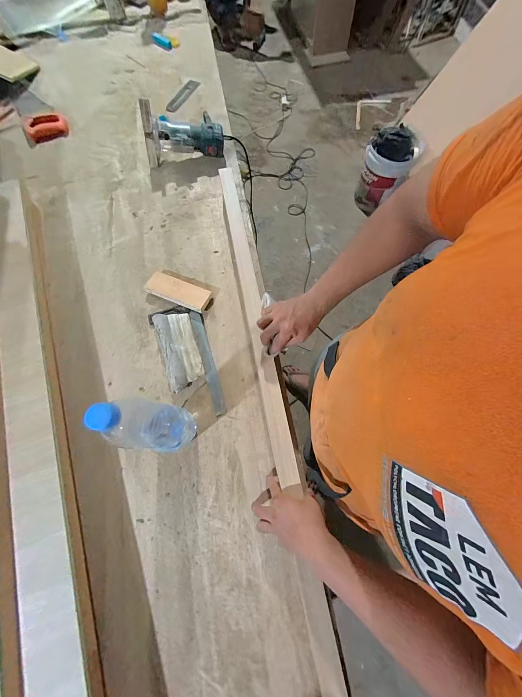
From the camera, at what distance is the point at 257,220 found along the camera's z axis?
71.61 inches

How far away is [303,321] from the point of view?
1.717ft

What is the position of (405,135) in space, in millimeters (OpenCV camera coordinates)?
(821, -1204, 1501)

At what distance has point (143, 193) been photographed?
0.854 m

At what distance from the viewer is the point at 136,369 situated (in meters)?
0.659

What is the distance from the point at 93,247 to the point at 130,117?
0.543m

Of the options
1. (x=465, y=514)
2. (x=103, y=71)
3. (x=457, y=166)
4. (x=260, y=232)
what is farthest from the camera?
(x=260, y=232)

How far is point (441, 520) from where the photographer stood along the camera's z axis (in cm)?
18.0

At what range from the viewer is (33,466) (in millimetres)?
518

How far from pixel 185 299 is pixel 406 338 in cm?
59.3

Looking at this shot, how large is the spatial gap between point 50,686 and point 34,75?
1757mm

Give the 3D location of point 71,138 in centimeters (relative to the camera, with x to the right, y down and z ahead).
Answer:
(-67.6, -74.9, 94.5)

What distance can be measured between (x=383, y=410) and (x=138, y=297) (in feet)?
2.249

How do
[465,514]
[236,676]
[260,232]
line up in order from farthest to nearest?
[260,232] > [236,676] > [465,514]

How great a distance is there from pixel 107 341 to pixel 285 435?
19.82 inches

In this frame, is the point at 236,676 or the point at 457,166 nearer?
the point at 457,166

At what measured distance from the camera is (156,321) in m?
0.661

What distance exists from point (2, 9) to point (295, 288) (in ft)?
5.654

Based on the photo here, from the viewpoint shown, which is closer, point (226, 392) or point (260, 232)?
point (226, 392)

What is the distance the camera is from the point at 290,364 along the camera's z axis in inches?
57.28

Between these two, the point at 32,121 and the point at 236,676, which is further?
the point at 32,121

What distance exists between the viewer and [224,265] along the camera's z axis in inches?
29.75

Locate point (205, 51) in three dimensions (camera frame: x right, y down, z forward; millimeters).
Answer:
(-242, -1293, 1153)
